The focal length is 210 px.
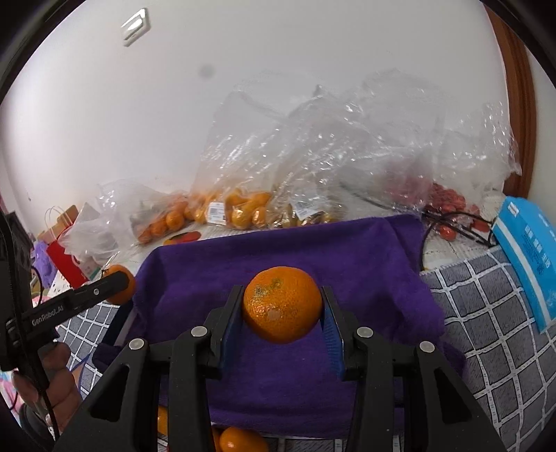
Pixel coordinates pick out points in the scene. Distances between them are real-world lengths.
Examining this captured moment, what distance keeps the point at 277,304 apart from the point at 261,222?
0.245 m

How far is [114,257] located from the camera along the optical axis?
384mm

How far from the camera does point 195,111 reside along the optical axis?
34.5 cm

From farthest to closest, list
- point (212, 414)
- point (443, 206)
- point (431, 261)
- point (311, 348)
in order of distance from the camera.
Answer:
point (443, 206) → point (431, 261) → point (311, 348) → point (212, 414)

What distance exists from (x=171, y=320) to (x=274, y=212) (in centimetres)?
20.2

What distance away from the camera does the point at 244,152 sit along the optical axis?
32.6 centimetres

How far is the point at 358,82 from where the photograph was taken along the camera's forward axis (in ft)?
0.900

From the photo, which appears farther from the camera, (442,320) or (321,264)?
(321,264)

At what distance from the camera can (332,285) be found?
210 mm

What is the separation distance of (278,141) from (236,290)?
0.891 feet

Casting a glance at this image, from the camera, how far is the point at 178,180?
1.463 ft

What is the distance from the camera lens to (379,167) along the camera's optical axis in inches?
8.75

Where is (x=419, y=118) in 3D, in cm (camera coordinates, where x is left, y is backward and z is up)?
(-13.5, -15.5, 11.7)

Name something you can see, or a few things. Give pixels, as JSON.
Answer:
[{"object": "plain white wall", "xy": [278, 38]}, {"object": "white switch plate", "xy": [136, 25]}]

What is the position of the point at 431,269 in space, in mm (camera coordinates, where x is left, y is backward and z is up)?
(-164, -193, -35)

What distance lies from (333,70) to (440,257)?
32.4 cm

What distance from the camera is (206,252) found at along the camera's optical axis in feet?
0.912

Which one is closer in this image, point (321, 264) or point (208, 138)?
point (321, 264)
